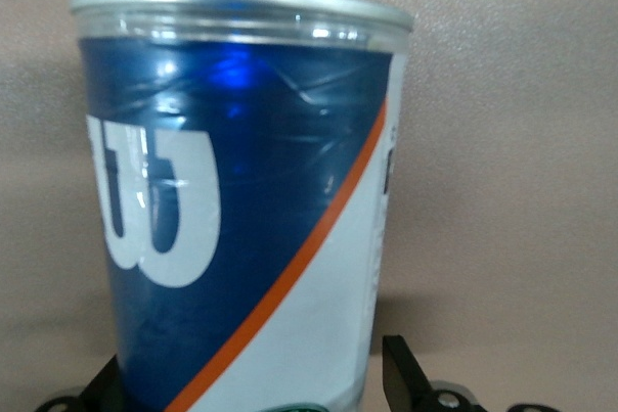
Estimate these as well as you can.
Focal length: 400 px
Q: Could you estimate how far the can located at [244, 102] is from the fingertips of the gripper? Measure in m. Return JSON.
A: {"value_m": 0.120}
